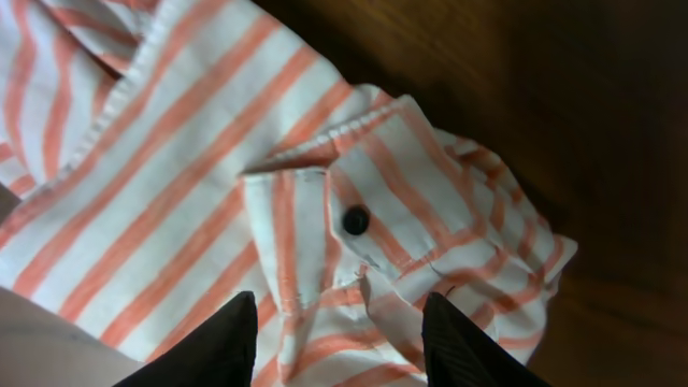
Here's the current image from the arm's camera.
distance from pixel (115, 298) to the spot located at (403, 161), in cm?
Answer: 14.6
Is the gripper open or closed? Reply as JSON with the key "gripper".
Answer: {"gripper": "open"}
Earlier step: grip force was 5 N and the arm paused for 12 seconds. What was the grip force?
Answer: 5 N
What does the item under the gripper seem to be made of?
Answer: Fabric
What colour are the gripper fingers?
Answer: The gripper fingers are black.
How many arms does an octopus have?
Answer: Eight arms
